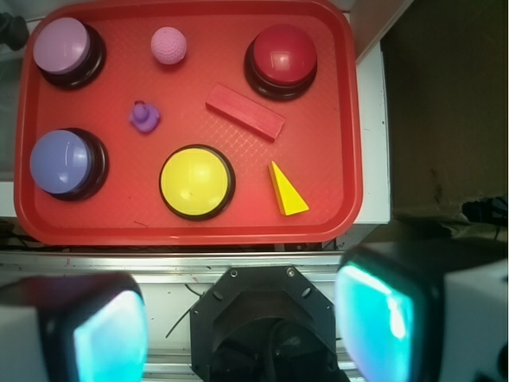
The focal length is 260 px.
<question>Imagine someone sliding the red tray @ [334, 206] over to the small pink dimpled ball. Right or left, in the image?</question>
<answer>left</answer>
<question>Going by the image alone, is the pink button on the right or the left of the red tray @ [334, 206]?</question>
<answer>left</answer>
<question>Going by the picture alone, is the red tray @ [334, 206] up or down from the pink button? One word.</question>
<answer>down</answer>
